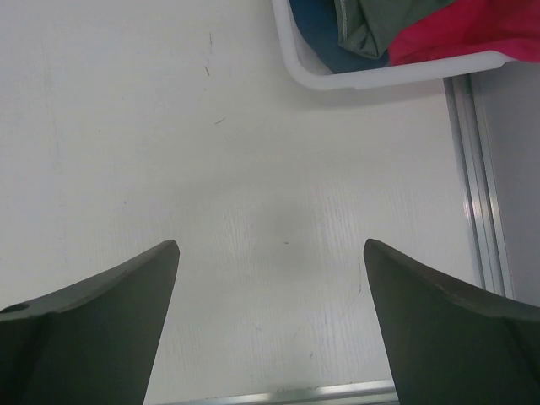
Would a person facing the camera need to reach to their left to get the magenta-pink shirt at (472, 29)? yes
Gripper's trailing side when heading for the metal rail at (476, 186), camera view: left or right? left
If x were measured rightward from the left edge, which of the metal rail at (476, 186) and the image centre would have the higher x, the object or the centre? the object
